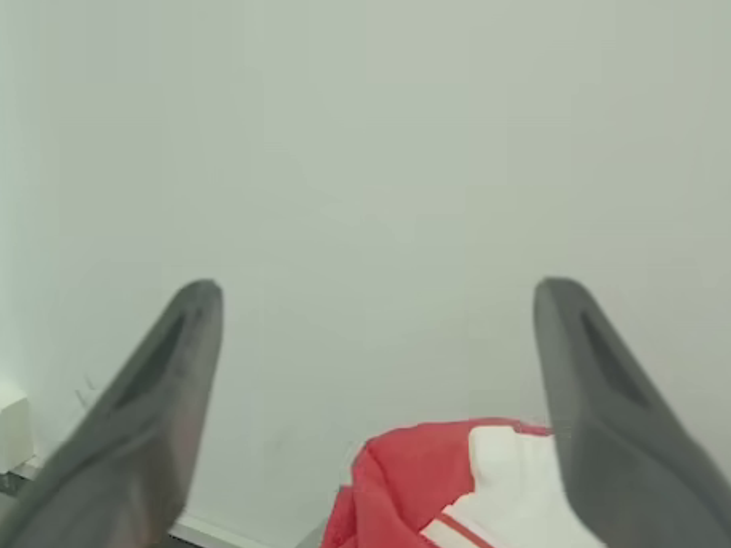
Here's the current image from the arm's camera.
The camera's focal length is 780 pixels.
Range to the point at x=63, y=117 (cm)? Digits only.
79.9
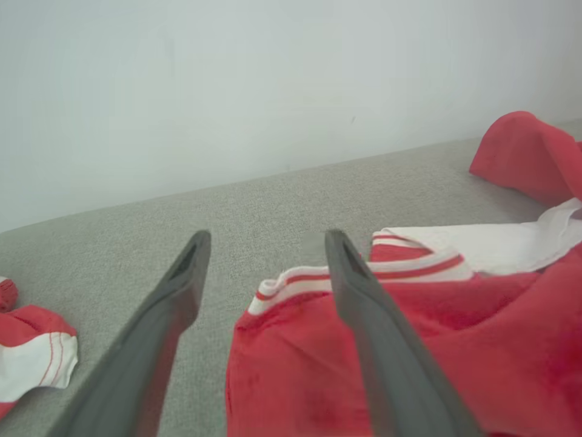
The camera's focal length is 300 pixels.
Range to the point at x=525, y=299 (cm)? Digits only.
15.0
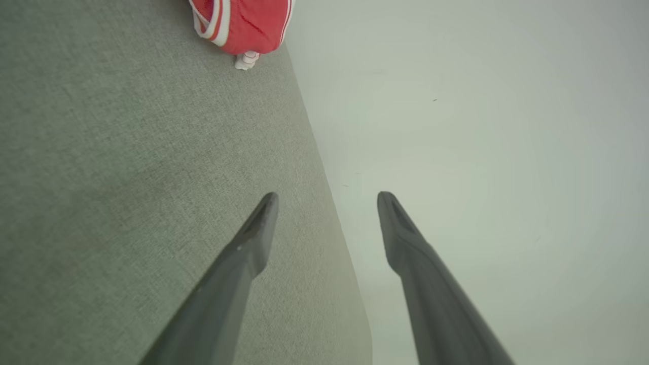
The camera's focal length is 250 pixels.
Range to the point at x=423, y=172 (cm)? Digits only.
63.5
